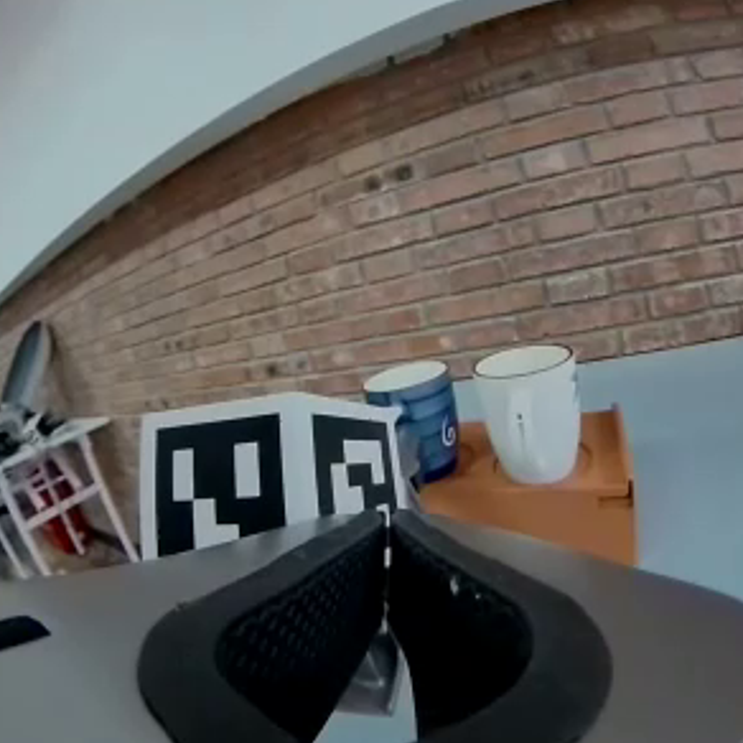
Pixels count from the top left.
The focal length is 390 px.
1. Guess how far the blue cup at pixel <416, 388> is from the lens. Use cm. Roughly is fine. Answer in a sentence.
Relative to the camera, the blue cup at pixel <416, 388> sits at a depth of 30 cm.
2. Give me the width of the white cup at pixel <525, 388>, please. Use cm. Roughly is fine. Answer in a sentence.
To fit around the white cup at pixel <525, 388>, the fingers should spread 7 cm.
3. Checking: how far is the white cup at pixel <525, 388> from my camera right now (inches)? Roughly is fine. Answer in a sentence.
The white cup at pixel <525, 388> appears at a camera distance of 10 in.
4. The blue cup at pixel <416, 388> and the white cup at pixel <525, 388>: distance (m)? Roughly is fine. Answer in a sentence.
Between the blue cup at pixel <416, 388> and the white cup at pixel <525, 388>, the distance is 0.09 m.
